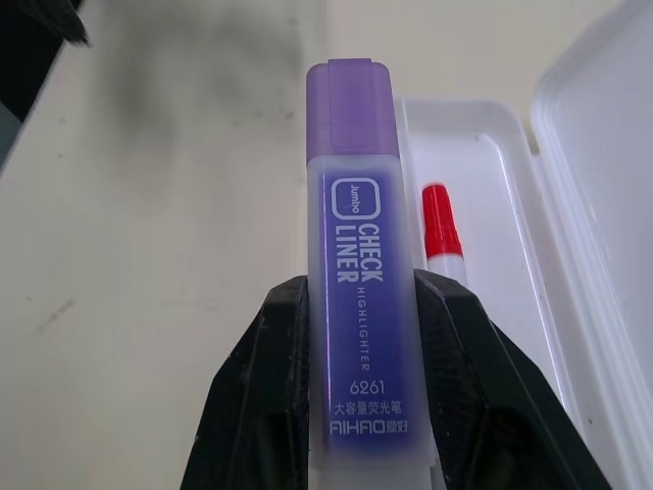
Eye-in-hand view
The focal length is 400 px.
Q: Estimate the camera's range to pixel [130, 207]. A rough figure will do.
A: 166 mm
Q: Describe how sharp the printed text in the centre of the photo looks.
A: The printed text is in focus and clear enough to read.
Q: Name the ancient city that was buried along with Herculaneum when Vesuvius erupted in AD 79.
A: Pompeii
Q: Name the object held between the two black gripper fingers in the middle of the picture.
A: A purple highlighter
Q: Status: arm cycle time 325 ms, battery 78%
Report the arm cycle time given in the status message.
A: 325 ms
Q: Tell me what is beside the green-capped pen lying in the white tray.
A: The pen cap in the white tray is red, not green.
